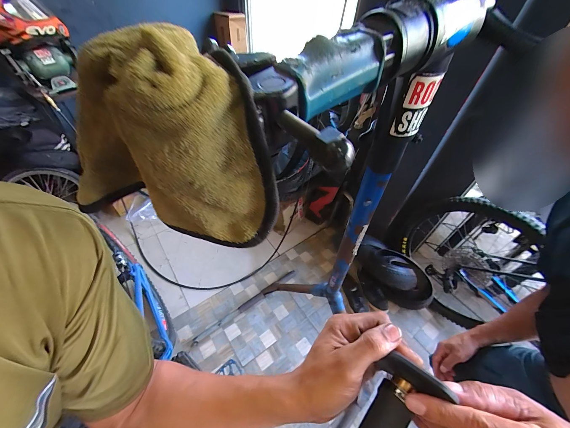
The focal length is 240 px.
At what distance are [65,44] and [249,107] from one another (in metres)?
1.824

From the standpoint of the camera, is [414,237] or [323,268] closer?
[414,237]

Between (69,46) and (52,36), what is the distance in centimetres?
6.8

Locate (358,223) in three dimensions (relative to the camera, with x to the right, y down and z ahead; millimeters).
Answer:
(152, 19, 496)

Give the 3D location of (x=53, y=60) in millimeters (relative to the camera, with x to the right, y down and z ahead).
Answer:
(-1178, -783, 1224)

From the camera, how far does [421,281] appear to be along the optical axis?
1.293 meters

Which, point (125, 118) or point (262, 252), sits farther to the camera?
point (262, 252)

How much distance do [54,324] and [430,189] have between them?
1.355m

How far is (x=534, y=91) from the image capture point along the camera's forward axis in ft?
2.612

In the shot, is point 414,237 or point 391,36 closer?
point 391,36

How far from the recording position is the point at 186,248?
5.446 feet

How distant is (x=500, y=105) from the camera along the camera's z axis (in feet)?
2.848

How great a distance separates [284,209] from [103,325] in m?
1.264

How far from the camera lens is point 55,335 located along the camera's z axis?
19.4cm

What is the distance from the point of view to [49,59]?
1211mm

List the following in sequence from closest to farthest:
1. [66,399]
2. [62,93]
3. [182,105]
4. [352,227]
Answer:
1. [182,105]
2. [66,399]
3. [352,227]
4. [62,93]

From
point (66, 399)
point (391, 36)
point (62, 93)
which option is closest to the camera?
point (391, 36)

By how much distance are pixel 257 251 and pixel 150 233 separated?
0.722m

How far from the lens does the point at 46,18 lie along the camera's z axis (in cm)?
115.7

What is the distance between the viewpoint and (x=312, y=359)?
0.765ft

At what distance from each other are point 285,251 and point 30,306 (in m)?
1.421

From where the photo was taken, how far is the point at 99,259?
225mm

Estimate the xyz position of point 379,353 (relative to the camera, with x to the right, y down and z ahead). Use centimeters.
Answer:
(8.2, 12.1, 20.9)
